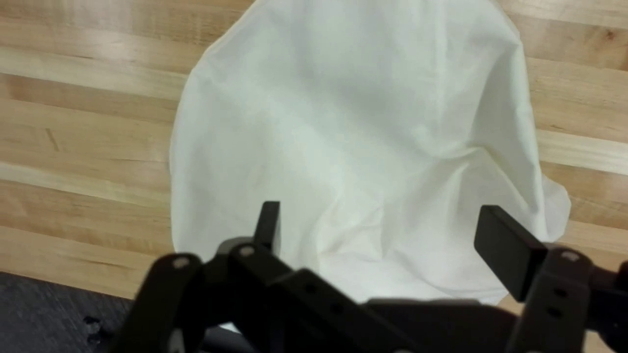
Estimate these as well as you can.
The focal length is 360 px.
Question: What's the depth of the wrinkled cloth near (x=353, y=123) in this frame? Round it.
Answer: 27 cm.

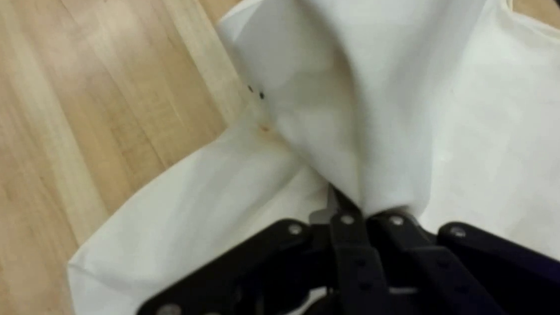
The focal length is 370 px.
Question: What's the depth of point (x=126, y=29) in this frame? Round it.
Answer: 30 cm.

